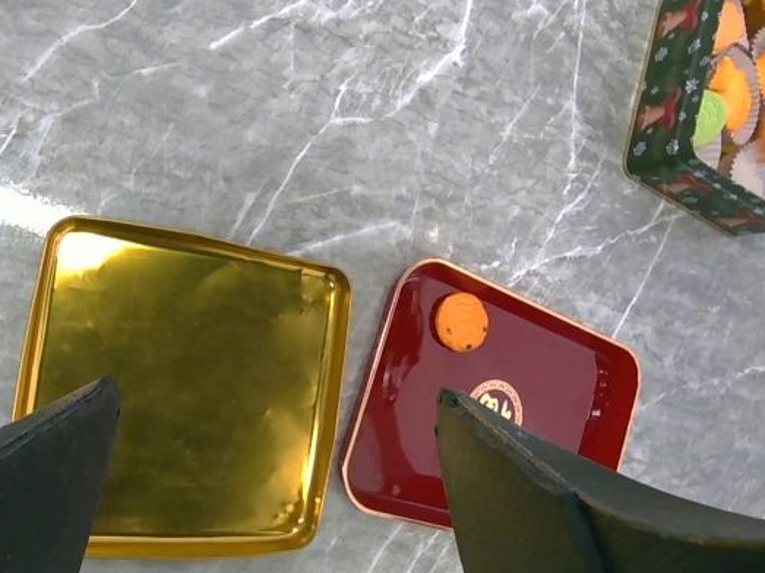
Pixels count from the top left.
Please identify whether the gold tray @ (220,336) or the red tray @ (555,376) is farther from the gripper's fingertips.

the red tray

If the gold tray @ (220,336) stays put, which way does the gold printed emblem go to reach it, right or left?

left

